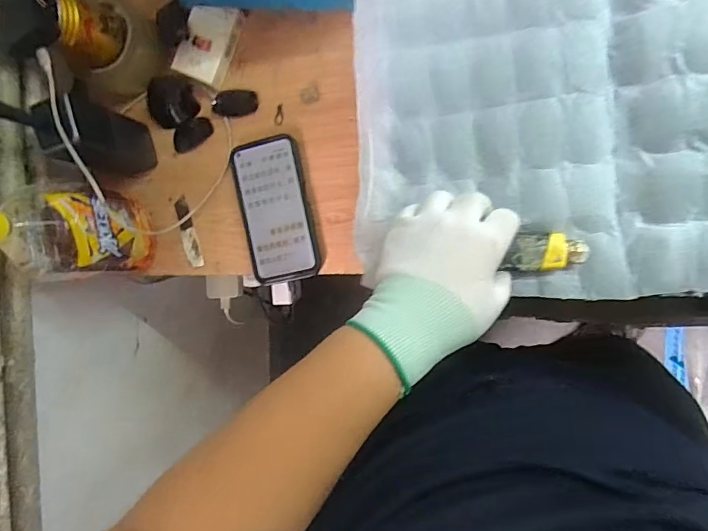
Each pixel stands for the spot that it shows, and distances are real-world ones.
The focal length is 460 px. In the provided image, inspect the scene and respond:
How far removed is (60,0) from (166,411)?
0.596 metres

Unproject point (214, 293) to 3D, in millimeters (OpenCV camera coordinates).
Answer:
(-196, 40, 648)

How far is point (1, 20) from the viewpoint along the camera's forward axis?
0.476m

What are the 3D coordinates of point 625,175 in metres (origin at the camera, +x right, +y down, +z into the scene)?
(0.228, -0.075, 0.388)

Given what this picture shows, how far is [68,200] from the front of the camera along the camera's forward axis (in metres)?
0.446

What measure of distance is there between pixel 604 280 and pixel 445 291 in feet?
0.572

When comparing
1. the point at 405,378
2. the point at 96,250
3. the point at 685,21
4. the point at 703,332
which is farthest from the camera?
the point at 703,332

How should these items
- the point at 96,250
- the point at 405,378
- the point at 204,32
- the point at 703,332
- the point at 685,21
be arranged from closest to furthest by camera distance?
1. the point at 405,378
2. the point at 685,21
3. the point at 96,250
4. the point at 204,32
5. the point at 703,332

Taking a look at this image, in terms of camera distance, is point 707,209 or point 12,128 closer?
point 707,209

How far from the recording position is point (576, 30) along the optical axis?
0.380 m

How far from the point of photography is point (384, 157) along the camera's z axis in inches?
16.12

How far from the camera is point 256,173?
54.1 centimetres

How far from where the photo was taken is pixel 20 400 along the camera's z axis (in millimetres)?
477

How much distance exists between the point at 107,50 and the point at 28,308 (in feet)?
0.962

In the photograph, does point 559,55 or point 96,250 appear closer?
point 559,55

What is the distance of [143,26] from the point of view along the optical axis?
52.4 cm

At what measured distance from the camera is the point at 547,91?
0.383 meters

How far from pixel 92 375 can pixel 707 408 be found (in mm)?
1079

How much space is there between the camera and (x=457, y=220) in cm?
32.6

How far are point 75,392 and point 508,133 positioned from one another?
574 mm

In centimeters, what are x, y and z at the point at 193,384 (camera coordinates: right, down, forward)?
(-29.7, 22.1, 84.8)

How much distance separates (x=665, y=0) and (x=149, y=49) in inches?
20.16

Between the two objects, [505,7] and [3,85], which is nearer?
[505,7]
